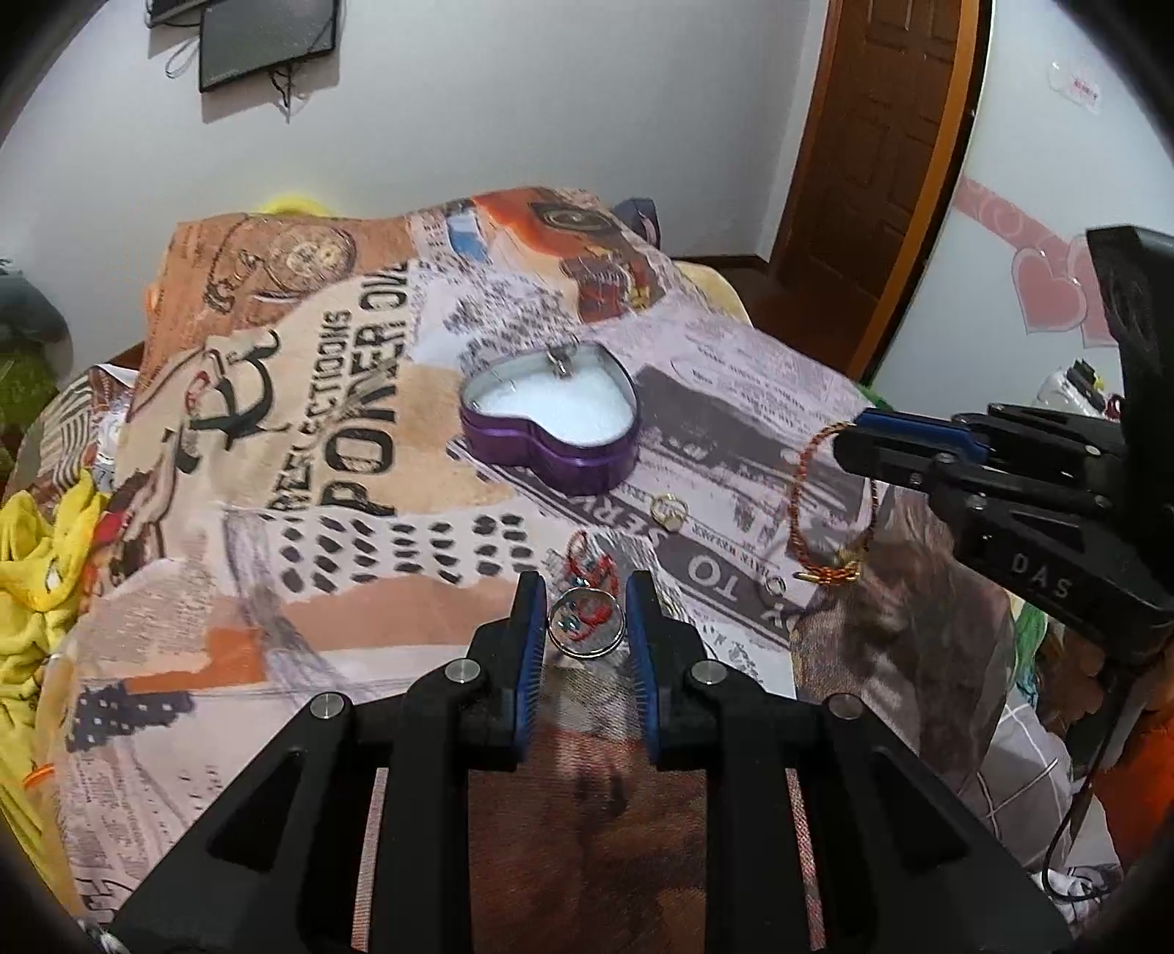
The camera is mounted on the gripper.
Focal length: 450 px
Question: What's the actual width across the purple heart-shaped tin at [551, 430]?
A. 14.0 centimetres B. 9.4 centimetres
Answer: B

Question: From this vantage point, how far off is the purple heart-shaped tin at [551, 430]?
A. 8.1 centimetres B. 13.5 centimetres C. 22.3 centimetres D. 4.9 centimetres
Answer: C

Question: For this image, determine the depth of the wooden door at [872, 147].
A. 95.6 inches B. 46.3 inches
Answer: B

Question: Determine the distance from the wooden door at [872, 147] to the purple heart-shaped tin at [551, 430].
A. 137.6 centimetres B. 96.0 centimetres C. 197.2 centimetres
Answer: C

